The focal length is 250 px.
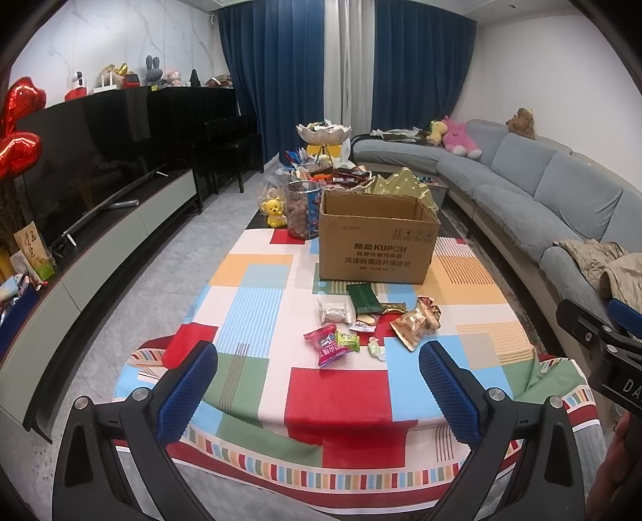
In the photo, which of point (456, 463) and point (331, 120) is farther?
point (331, 120)

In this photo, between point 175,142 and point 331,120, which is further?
point 331,120

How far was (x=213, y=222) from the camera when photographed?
1.701 meters

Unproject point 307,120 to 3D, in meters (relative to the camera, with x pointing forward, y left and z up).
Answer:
(2.404, 0.121, 1.716)

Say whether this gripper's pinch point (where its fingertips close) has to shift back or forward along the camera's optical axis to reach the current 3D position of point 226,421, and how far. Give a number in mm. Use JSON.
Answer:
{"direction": "forward", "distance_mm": 138}

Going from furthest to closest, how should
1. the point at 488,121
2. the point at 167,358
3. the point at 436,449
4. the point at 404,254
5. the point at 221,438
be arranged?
the point at 488,121, the point at 404,254, the point at 167,358, the point at 436,449, the point at 221,438

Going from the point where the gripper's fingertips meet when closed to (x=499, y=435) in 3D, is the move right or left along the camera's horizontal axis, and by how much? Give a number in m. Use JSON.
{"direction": "right", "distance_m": 0.053}

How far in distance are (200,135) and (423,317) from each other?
188.3 cm

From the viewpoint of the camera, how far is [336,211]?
583 millimetres

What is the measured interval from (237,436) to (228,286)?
1.097 ft

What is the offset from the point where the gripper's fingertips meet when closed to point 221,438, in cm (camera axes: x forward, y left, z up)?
(11.6, 12.4, -17.8)

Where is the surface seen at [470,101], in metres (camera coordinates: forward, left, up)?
(2.070, -1.895, 2.141)

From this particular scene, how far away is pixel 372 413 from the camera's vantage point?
0.996ft

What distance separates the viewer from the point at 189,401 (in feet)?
0.260

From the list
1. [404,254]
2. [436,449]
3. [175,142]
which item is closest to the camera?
[436,449]

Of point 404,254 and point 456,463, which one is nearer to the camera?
point 456,463

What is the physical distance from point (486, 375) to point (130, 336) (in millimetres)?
1282

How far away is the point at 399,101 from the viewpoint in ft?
7.298

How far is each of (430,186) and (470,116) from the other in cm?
169.2

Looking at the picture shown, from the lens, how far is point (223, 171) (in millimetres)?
2177

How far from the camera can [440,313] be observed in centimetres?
44.3

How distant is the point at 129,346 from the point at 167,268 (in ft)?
1.863

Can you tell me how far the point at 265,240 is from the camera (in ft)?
2.210

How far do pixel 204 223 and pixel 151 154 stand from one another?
2.472ft

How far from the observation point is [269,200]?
29.45 inches

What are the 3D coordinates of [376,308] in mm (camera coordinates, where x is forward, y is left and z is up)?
(447, -109, -66)

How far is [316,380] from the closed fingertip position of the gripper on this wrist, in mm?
255
